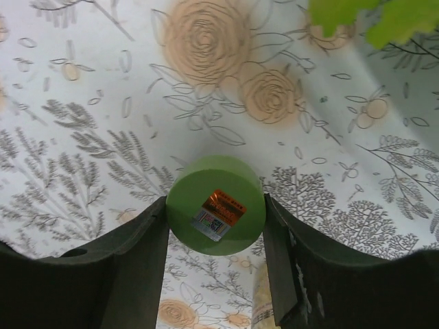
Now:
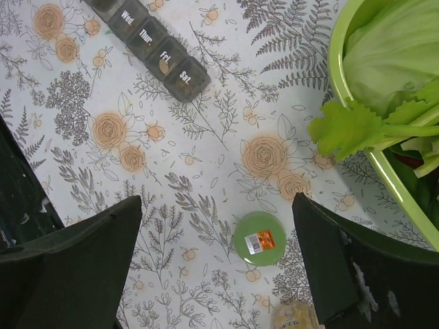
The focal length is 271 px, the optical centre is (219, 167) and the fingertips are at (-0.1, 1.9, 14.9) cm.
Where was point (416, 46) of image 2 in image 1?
out of view
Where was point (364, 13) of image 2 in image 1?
out of view
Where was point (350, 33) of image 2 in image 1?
out of view
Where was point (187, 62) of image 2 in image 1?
out of view
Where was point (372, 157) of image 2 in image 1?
out of view
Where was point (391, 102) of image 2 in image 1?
out of view
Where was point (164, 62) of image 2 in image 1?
out of view
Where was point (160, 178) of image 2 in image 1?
[39, 112]
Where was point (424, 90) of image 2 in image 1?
out of view
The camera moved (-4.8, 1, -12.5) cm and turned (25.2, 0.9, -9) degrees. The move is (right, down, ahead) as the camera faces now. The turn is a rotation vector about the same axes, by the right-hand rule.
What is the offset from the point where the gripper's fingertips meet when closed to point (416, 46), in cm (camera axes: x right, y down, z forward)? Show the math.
Same point in image 1: out of view, so can't triangulate
Depth by eye ~ 15.8 cm
Right of the camera ~ 11.6 cm
Down from the camera ~ -7.2 cm
From the fingertips = (right, down, depth) - fingertips = (11.6, -7.2, 15.8) - (-0.1, 1.9, 14.9) = (11.7, -9.1, 0.9) cm
Would the fingertips close on that exact spot? no
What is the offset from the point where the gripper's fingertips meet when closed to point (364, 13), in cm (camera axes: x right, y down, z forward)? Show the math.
Same point in image 1: out of view, so can't triangulate
Depth by eye ~ 18.9 cm
Right of the camera ~ 10.3 cm
Down from the camera ~ -10.9 cm
From the fingertips = (right, down, depth) - fingertips = (10.3, -10.9, 18.9) - (-0.1, 1.9, 14.9) = (10.4, -12.8, 4.0) cm
Would the fingertips close on that exact spot? no
